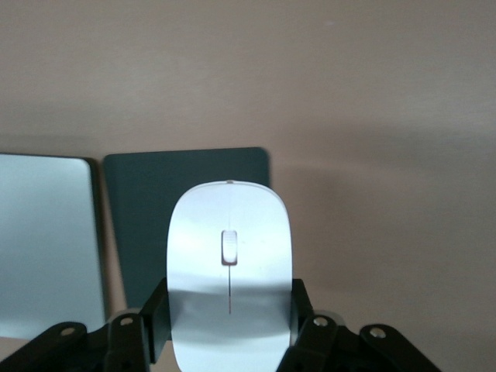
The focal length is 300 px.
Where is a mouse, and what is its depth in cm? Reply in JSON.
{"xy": [229, 267], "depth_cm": 13.5}
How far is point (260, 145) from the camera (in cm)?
27.2
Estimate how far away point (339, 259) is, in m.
0.290
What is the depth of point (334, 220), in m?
0.281
